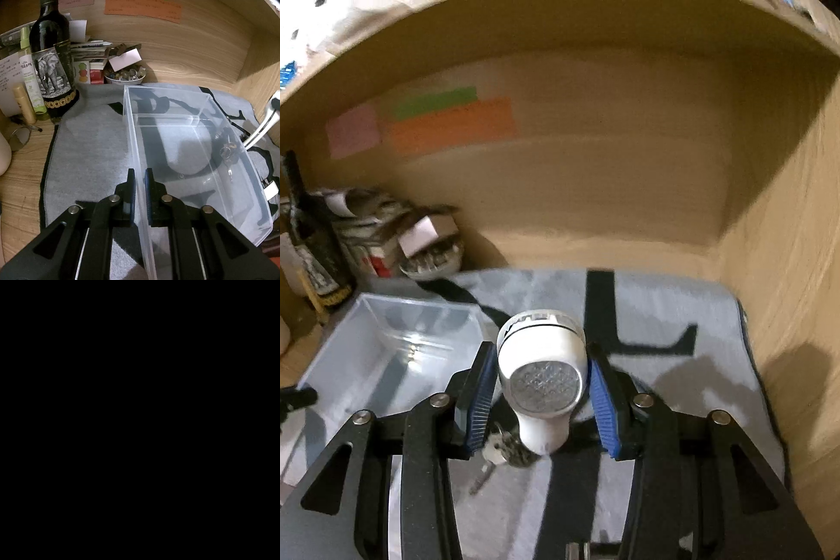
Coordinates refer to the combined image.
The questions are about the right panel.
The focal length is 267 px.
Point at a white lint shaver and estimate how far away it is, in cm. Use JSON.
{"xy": [543, 370], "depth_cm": 10.4}
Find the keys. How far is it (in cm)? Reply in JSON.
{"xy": [502, 448], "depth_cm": 20.5}
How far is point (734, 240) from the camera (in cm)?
29.9
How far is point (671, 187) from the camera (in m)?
0.329
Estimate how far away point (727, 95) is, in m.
0.218
